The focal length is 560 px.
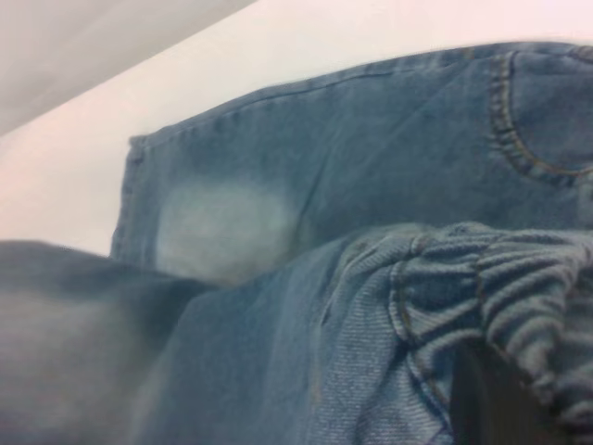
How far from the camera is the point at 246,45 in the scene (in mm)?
452

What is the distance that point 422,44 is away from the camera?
1.121 feet

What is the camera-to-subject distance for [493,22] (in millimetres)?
313

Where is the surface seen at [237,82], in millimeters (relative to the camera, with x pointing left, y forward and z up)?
(43, 452, 116)

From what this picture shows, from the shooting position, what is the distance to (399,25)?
355 millimetres

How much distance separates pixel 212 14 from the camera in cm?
52.1

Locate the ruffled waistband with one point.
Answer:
(519, 279)

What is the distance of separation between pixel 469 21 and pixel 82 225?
1.373 ft

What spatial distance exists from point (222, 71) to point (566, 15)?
0.267 meters

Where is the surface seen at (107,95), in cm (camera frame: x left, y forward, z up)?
(19.0, 58.7, 13.8)

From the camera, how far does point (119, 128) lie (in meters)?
0.560

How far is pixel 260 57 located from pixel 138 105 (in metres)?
0.163

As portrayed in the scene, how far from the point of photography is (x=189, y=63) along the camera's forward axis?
1.642ft

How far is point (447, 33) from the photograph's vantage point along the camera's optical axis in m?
0.331
